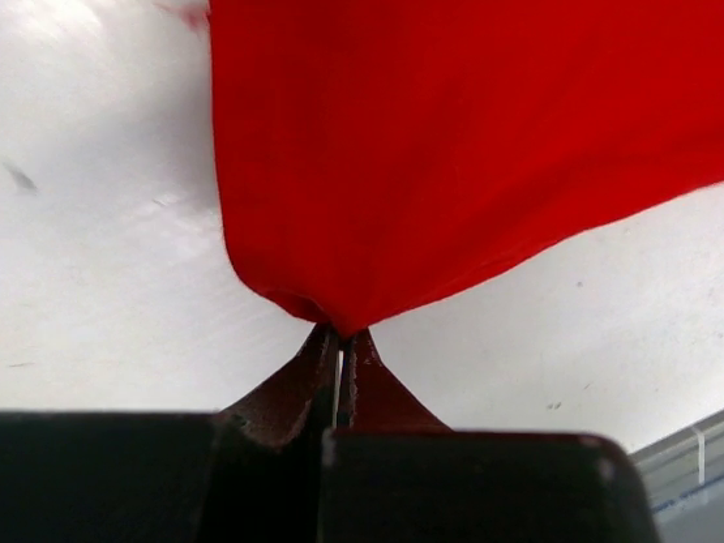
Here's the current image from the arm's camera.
* **camera depth of pixel (249, 246) (inches):** 7
* **real distance the red cloth located at (472, 124) to pixel (369, 383) (inches):** 4
* **deeper object, pixel (441, 17) vs pixel (181, 307):** pixel (181, 307)
* **lens-to-red cloth located at (472, 124) distance (inches):** 7
